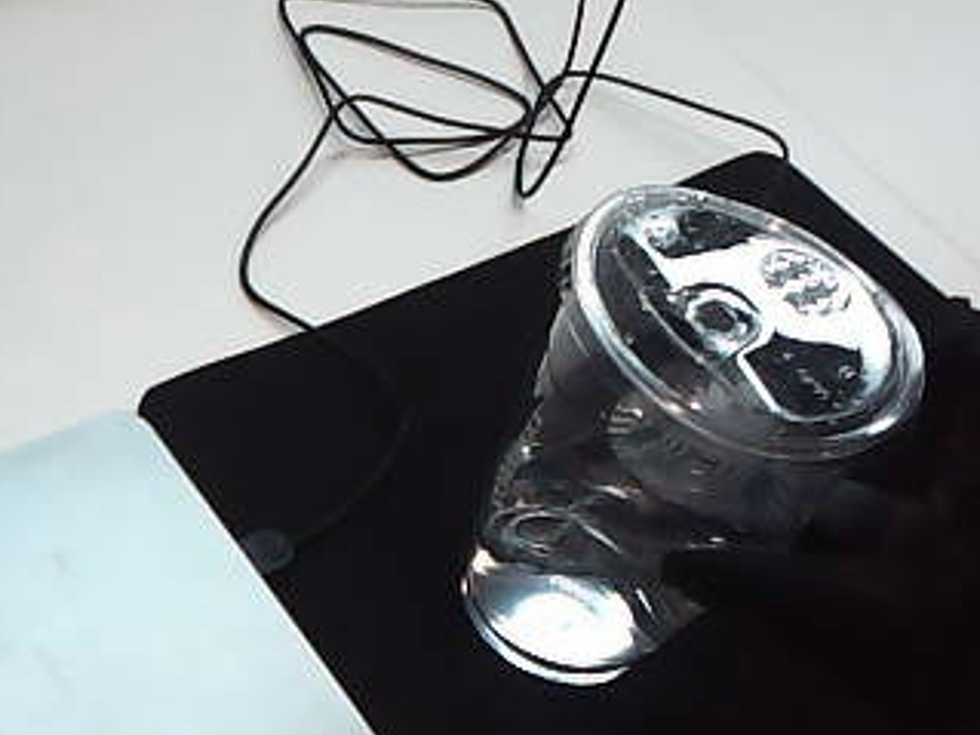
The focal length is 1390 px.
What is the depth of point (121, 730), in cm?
39.0
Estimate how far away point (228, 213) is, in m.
0.564
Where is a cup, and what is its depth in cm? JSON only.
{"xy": [723, 361], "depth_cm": 34.3}
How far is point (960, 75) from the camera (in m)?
0.762
